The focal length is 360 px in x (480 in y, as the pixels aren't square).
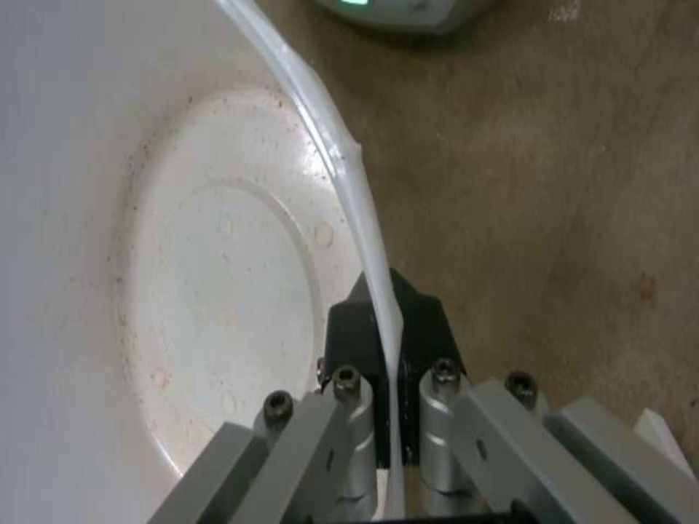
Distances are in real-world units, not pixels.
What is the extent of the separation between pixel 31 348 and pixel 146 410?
0.07 meters

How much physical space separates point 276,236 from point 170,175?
0.228 feet

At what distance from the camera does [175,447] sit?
0.727ft

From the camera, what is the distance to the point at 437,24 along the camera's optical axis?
1.913 feet

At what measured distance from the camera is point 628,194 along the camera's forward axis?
0.59 metres

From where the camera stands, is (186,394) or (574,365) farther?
(574,365)

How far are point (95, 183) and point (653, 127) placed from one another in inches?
28.97

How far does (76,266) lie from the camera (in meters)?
0.20

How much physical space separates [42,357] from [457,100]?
2.169 ft

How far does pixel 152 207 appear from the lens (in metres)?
0.21

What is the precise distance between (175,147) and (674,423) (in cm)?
83.0

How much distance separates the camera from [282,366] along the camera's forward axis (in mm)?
199

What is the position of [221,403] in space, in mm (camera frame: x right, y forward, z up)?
(-75, 212, -63)

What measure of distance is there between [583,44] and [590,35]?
13 millimetres

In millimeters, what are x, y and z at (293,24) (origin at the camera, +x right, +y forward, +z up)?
(-118, 769, 391)

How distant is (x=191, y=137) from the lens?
7.71 inches

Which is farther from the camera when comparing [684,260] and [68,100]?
[684,260]

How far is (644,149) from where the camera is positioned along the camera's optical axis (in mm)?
569

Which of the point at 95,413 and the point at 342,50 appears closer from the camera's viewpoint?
the point at 95,413

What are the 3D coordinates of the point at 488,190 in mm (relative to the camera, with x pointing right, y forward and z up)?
(265, 667, 104)

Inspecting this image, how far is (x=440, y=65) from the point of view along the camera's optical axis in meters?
0.67
